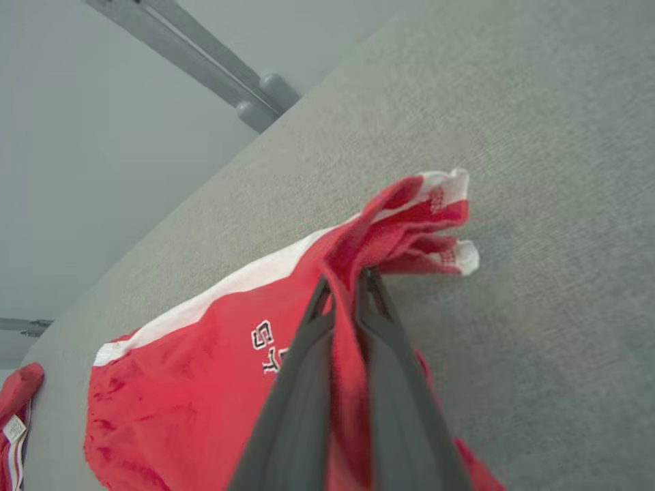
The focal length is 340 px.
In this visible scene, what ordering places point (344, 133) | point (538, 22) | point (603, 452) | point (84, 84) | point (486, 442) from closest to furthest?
point (603, 452) < point (486, 442) < point (538, 22) < point (344, 133) < point (84, 84)

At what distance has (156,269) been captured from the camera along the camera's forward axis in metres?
0.372

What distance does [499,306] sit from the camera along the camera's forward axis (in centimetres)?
16.4

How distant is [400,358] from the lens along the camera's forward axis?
0.070 m

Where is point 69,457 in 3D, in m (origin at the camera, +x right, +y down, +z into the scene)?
(-0.283, 0.234, 0.364)

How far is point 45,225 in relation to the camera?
732 millimetres

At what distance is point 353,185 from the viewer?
9.45 inches

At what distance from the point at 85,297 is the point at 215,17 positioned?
1.491ft

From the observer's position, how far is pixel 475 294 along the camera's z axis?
17.2 cm

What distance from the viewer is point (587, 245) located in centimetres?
15.0

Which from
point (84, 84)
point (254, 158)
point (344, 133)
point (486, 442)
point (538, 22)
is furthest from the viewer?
point (84, 84)

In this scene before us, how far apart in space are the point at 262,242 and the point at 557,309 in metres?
0.206

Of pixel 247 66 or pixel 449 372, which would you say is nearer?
pixel 449 372

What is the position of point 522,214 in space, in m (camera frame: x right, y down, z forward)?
(0.101, -0.016, 0.170)

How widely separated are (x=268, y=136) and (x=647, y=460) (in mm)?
345

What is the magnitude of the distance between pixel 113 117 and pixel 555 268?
0.676 m

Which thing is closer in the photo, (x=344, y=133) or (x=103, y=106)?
(x=344, y=133)

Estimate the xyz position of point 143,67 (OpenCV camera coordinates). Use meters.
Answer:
(-0.287, -0.279, 0.524)

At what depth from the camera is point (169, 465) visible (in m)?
0.202

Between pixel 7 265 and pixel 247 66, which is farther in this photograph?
pixel 7 265

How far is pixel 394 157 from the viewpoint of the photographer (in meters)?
0.227

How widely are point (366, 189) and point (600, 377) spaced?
16.1cm

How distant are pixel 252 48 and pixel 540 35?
18.78 inches
